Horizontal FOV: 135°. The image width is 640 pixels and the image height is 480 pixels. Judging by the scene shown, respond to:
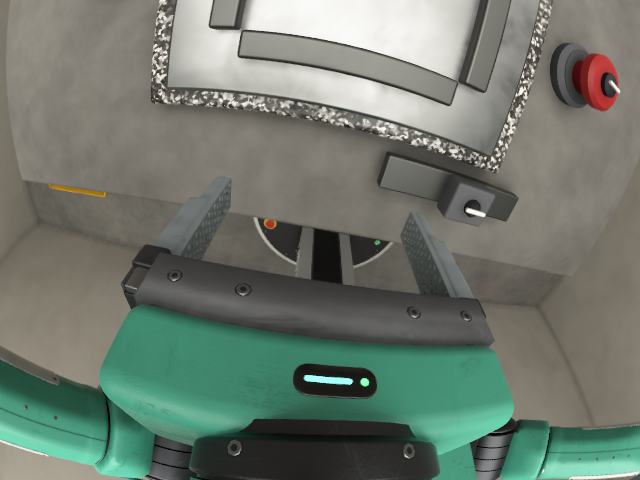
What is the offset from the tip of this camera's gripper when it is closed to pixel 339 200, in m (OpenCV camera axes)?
(0.026, -0.034, 0.202)

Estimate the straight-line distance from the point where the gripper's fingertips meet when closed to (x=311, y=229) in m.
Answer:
0.81

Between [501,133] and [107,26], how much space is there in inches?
21.31

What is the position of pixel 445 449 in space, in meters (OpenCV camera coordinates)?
(0.040, 0.067, 0.062)

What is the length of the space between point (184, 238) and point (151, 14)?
0.33m

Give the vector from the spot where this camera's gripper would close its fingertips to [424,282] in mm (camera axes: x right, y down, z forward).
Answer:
(53, 42, -33)

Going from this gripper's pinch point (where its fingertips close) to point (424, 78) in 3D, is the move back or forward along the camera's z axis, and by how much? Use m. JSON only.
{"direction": "forward", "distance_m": 0.053}

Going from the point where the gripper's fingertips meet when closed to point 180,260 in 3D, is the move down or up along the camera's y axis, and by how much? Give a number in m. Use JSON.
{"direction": "down", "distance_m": 0.026}

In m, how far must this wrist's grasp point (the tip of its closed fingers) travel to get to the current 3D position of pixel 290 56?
0.16

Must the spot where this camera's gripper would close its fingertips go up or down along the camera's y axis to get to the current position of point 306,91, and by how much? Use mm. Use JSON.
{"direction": "up", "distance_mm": 132}

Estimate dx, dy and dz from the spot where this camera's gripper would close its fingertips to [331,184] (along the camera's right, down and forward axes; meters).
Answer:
(0.015, -0.053, 0.188)

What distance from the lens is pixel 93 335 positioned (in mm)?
908

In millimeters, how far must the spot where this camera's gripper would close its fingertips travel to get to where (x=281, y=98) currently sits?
161

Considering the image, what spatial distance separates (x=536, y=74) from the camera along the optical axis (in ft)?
0.77

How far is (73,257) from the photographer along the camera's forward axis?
120.3cm

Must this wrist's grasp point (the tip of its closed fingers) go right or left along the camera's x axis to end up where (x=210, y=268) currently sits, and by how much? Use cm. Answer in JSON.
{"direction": "left", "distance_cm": 3.2}

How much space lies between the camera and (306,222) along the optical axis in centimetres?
38.8

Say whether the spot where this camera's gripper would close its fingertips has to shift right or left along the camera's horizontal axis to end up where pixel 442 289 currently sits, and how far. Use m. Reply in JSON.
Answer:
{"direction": "right", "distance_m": 0.055}

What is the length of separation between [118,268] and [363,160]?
1561 millimetres

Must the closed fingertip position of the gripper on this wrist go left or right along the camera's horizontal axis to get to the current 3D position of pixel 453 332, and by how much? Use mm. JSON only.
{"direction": "right", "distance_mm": 40}
